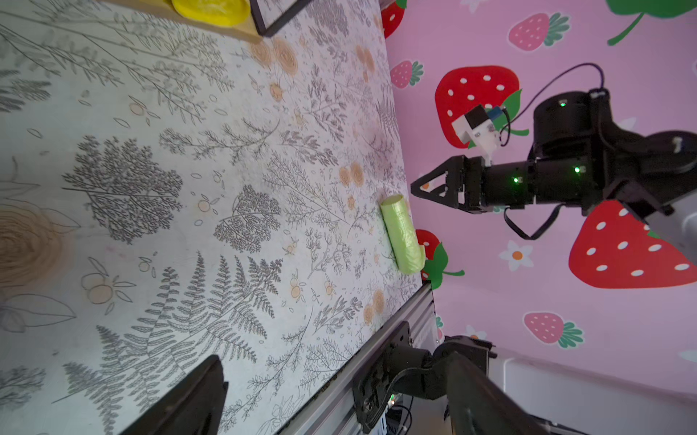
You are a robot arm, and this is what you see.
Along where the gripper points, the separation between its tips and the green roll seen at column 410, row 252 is 31.7 cm.
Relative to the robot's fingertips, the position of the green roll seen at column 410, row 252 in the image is higher.
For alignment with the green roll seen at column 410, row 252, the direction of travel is right.
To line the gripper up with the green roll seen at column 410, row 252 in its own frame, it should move 13.0 cm to the right and 15.7 cm down.
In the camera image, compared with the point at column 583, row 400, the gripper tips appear higher.
